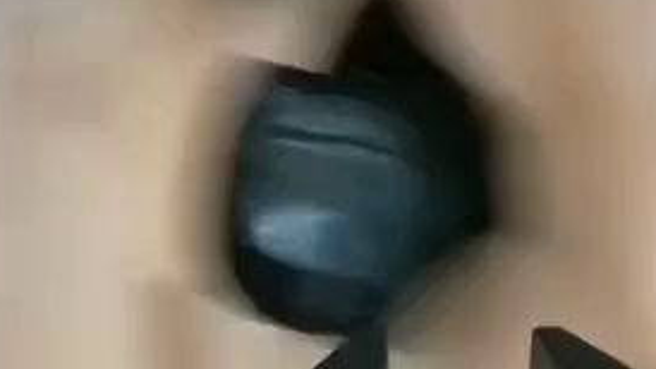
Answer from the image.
Estimate how far from the lens the surface at (492, 80) is. Reply in plain English.
=> 0.317 m, roughly.
Could you estimate how far the surface at (288, 99) is from the camera? Reply in plain English.
=> The depth is 0.269 m.
Say which is nearer to the lens: the surface at (647, 137) or the surface at (70, 44). Reply in plain English.
=> The surface at (647, 137), it seems.
What's the depth to the surface at (310, 317)? Reply in plain English.
=> Roughly 0.251 m.
Estimate depth: the surface at (307, 82). Reply in plain English.
=> The surface at (307, 82) sits about 0.268 m away.
How far is the surface at (582, 334) from the surface at (307, 82)? Reply in plain English.
=> roughly 0.127 m
From the camera, how far is the surface at (582, 334)? Reply in plain English.
=> That's 0.256 m.
